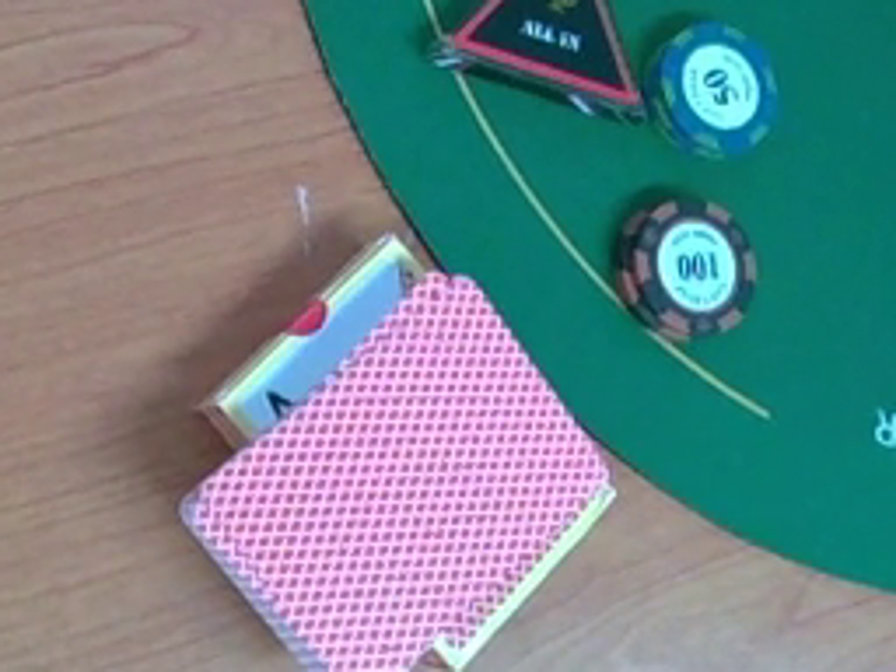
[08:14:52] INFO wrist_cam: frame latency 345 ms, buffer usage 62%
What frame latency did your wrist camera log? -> The logged frame latency was 345 ms.
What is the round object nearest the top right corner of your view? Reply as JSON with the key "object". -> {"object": "poker chip"}
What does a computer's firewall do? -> Filters network traffic
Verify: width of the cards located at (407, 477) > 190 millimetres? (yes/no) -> No.
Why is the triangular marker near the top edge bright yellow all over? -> It isn't; it's black with a red border
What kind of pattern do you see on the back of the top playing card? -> A pink and white lattice
